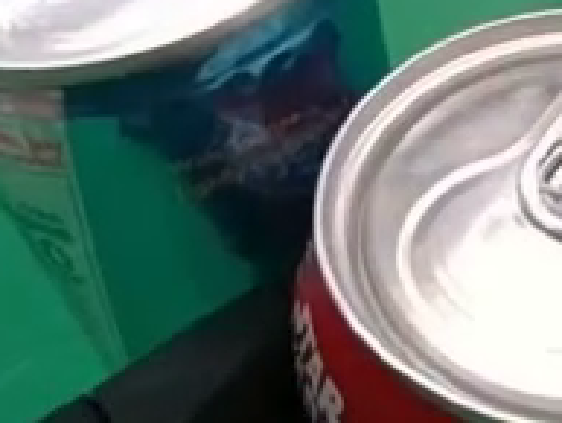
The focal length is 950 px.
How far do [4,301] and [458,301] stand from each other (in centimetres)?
19.7

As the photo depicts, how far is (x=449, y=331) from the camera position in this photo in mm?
80

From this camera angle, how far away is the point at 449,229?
87mm

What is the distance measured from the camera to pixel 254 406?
88mm

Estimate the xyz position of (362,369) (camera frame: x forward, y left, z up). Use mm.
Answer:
(84, -7, -14)

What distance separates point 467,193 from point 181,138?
0.03m

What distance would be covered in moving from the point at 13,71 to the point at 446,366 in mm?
51

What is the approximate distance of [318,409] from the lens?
0.09m

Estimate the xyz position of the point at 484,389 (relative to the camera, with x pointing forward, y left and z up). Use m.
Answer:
(0.076, -0.017, -0.014)

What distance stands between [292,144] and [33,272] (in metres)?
0.17

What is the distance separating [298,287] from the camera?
0.325 ft

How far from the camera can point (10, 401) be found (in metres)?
0.24

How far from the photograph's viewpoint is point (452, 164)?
9.2 centimetres

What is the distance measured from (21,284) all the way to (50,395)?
0.124 ft

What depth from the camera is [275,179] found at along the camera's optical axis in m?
0.11

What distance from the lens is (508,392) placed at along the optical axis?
7.5 cm

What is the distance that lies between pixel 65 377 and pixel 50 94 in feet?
0.49

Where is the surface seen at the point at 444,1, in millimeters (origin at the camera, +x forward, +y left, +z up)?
(305, -53, 69)
